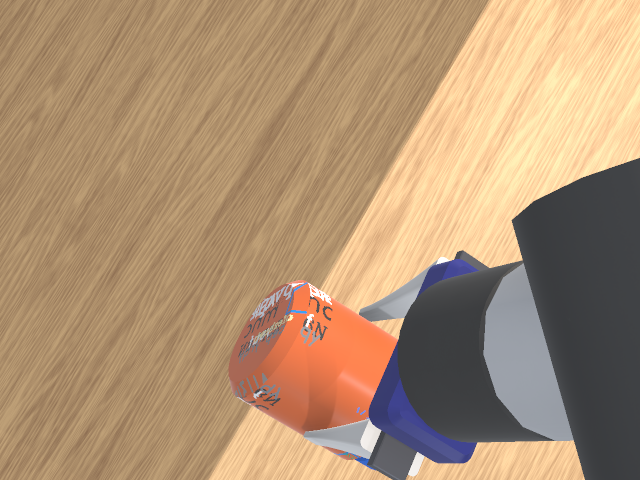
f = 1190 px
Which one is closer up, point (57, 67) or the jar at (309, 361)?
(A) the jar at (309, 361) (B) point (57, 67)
A
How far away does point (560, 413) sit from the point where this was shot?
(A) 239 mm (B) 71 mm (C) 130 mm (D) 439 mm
D
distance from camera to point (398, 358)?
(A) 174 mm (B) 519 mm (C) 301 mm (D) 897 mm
B
